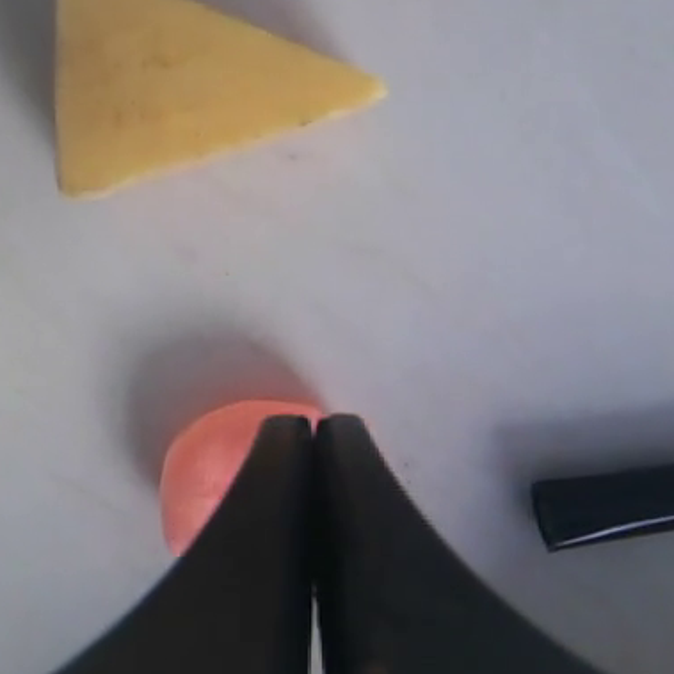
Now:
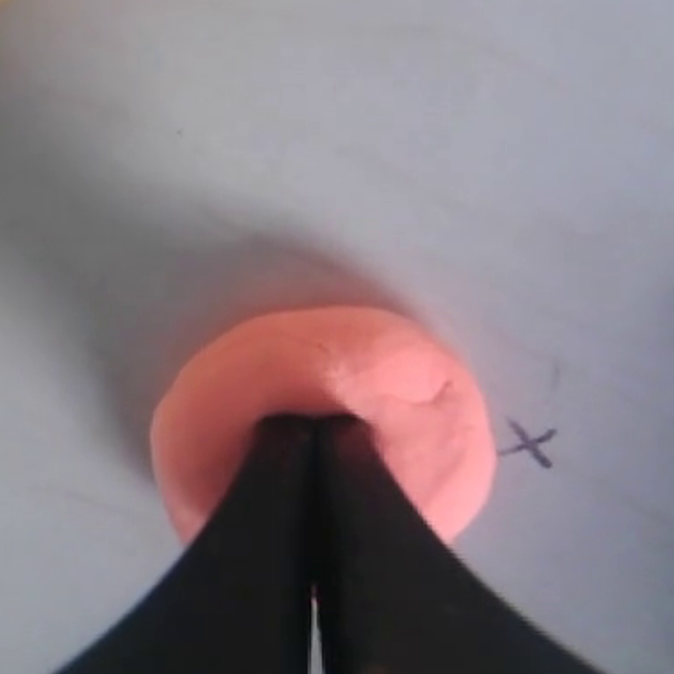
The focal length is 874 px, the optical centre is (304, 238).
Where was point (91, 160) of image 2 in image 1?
[169, 278]
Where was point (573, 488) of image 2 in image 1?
hidden
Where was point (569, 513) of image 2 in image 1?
hidden
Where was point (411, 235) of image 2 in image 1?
[342, 363]
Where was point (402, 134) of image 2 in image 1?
[349, 304]
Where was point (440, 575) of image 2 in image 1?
on the gripper
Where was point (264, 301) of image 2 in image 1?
[246, 385]
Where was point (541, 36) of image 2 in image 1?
[433, 269]
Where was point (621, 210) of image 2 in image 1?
[459, 375]
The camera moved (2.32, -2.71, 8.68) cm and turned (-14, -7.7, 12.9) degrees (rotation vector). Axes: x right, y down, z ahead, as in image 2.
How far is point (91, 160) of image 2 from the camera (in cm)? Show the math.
Match in image 1: (169, 278)
Lens distortion: small
Corrected for the turn = (169, 278) rotated by (14, 7.7, -12.9) degrees = (274, 81)
Disparity in x = 274 - 91 = 183 px
Pixels from centre = 274 - 304 = -30 px
Depth = (focal length · move right - pixels from centre · move ahead) / disparity = (874 · 2.32 - (-30) · 8.68) / 183 = (2027.68 - (-260.4)) / 183 = 2288.08 / 183 = 12.5 cm
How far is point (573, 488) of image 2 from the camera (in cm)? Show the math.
Match in image 1: hidden, so can't triangulate
Estimated depth ≈ 13.8 cm
